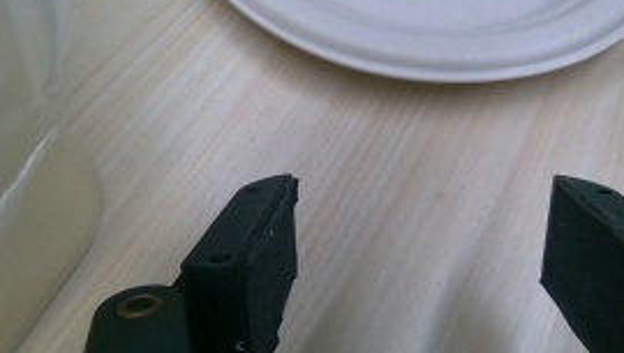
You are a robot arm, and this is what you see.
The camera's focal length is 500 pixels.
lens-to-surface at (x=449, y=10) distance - 0.16 meters
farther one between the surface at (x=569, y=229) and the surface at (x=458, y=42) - the surface at (x=458, y=42)
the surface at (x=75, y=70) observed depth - 0.16 meters
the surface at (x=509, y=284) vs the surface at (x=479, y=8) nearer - the surface at (x=509, y=284)
